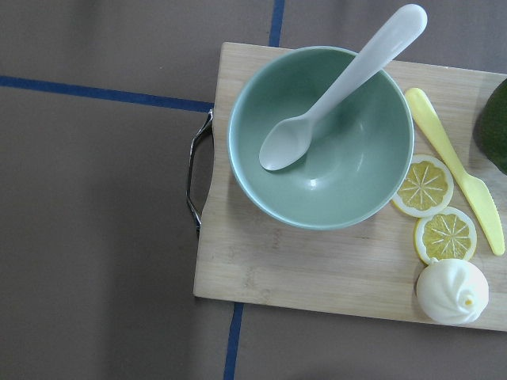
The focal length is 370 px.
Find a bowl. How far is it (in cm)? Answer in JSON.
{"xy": [341, 173], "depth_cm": 31.6}
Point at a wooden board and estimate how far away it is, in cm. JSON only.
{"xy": [262, 278], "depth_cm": 34.2}
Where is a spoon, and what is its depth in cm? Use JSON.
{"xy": [348, 71], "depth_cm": 26.9}
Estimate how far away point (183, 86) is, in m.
0.355
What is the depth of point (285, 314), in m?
0.353
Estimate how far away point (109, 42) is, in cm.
35.5
